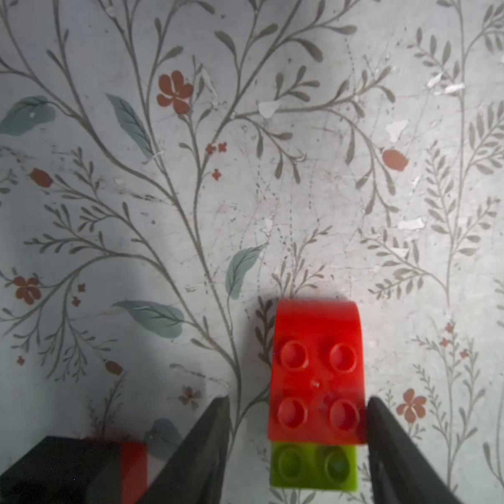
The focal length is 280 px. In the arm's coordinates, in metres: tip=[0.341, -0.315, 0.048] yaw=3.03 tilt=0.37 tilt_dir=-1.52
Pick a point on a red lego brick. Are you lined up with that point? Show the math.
Red lego brick: at (316, 371)
Going straight down, the gripper lands at: (294, 410)
Gap right in the picture ≈ 0.008 m
Gap up in the picture ≈ 0.013 m
Picture right, in the arm's axes = (cos(yaw), sin(yaw)) = (cos(3.03), sin(3.03)) = (-0.994, 0.111)
Picture up, in the arm's axes = (-sin(yaw), cos(yaw)) = (-0.111, -0.994)
Move = gap right * picture right + gap up * picture up = 0.008 * (-0.994, 0.111) + 0.013 * (-0.111, -0.994) = (-0.009, -0.012) m
Goal = tip + move = (0.341, -0.315) + (-0.009, -0.012) = (0.332, -0.327) m
Distance to move = sqrt((-0.009)^2 + (-0.012)^2) = 0.015 m
Lined up (within 0.02 m)? 0.015 < 0.02, so yes
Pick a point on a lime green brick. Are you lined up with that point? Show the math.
Lime green brick: at (313, 464)
Going straight down, the gripper lands at: (294, 410)
Gap right in the picture ≈ 0.006 m
Gap up in the picture ≈ -0.015 m
Picture right, in the arm's axes = (cos(yaw), sin(yaw)) = (cos(3.03), sin(3.03)) = (-0.994, 0.111)
Picture up, in the arm's axes = (-sin(yaw), cos(yaw)) = (-0.111, -0.994)
Move = gap right * picture right + gap up * picture up = 0.006 * (-0.994, 0.111) + (-0.015) * (-0.111, -0.994) = (-0.004, 0.016) m
Goal = tip + move = (0.341, -0.315) + (-0.004, 0.016) = (0.337, -0.299) m
Distance to move = sqrt((-0.004)^2 + 0.016^2) = 0.016 m
Lined up (within 0.02 m)? 0.016 < 0.02, so yes
